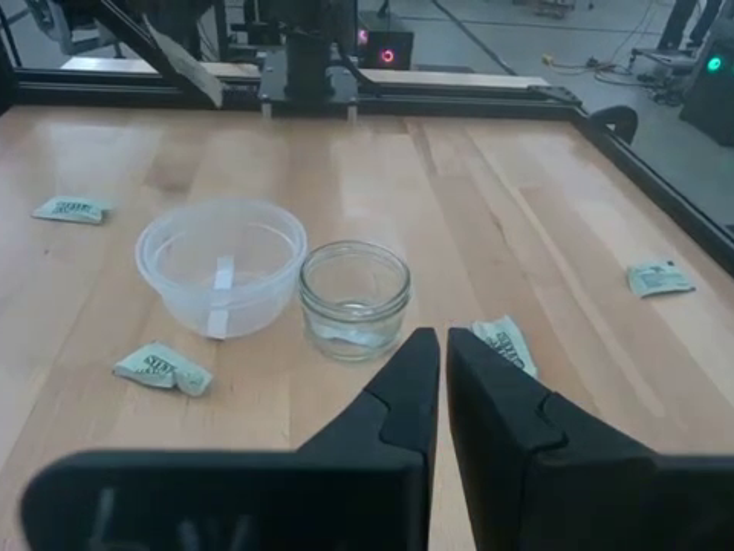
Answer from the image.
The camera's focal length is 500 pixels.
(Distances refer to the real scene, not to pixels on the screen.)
The point at (158, 360) and the point at (87, 149) are 33 cm apart.
The z-distance from the camera to the point at (578, 387) is 31 cm.
The z-distance from the camera to the point at (719, 238) is 44 cm.
Between the point at (87, 149) and the point at (158, 360), the lens is nearest to the point at (158, 360).
The image puts the point at (416, 340) at a depth of 10 cm.
